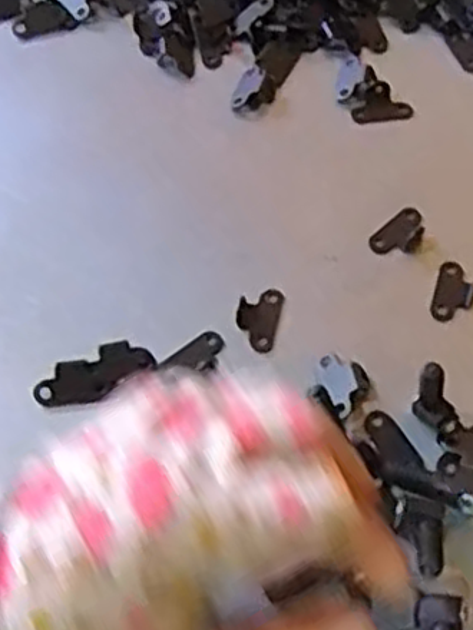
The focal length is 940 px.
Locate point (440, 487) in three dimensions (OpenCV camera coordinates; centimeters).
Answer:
(7.2, 6.1, 32.7)

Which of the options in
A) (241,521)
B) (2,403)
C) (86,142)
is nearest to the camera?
(241,521)

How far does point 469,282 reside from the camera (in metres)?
0.384

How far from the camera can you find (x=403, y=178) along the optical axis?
0.417m

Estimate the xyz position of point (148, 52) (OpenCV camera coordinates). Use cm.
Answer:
(-4.3, -13.0, 46.4)

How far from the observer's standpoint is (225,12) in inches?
18.66

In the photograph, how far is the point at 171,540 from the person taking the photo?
0.222 metres

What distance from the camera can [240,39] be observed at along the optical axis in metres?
0.467

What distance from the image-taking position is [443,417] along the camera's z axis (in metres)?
0.340

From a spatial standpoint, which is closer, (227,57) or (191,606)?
(191,606)

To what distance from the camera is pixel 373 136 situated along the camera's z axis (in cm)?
43.3

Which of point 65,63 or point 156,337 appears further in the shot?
point 65,63

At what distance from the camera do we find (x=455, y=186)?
0.412 m

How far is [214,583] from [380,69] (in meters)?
0.304

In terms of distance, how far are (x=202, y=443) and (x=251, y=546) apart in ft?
0.097

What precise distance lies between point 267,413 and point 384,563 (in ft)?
0.162

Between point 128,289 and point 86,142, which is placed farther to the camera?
point 86,142

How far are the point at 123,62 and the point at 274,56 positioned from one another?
2.92 inches

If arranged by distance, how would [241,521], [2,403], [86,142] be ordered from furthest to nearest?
[86,142] → [2,403] → [241,521]

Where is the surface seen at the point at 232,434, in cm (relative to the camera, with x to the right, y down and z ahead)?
(-0.1, 3.1, 24.2)

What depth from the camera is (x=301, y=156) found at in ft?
1.392

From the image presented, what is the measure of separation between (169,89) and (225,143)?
0.046 meters
